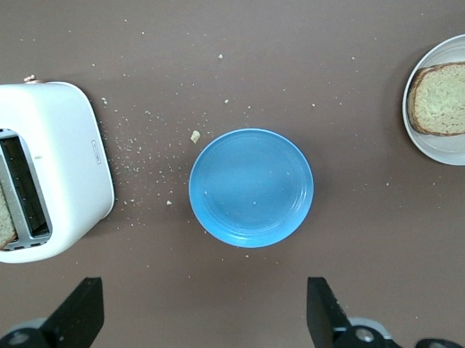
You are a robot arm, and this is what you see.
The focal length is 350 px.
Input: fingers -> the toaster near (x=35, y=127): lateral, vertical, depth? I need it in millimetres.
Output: 215 mm to the left, 72 mm up, 243 mm forward
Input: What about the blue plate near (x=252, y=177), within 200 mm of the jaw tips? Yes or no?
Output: no
